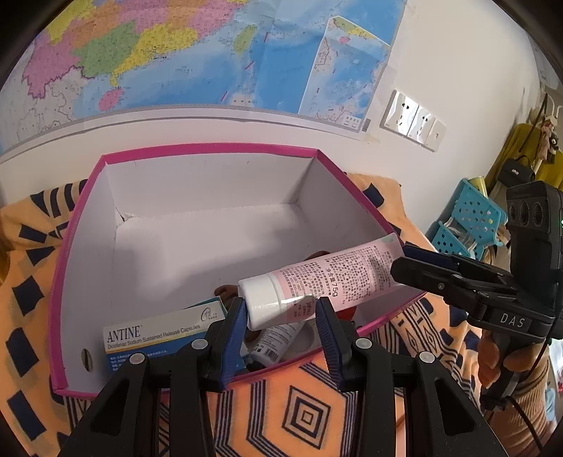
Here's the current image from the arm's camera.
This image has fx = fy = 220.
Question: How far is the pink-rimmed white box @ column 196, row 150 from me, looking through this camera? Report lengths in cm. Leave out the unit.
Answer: 22.4

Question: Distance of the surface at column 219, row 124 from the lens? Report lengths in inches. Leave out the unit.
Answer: 10.2

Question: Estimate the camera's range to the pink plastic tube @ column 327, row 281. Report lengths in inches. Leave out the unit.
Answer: 5.3

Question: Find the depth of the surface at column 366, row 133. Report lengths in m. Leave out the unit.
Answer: 0.350

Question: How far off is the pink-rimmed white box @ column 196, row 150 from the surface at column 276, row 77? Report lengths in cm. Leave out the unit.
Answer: 15.1

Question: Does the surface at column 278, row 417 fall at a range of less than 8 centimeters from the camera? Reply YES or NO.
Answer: NO

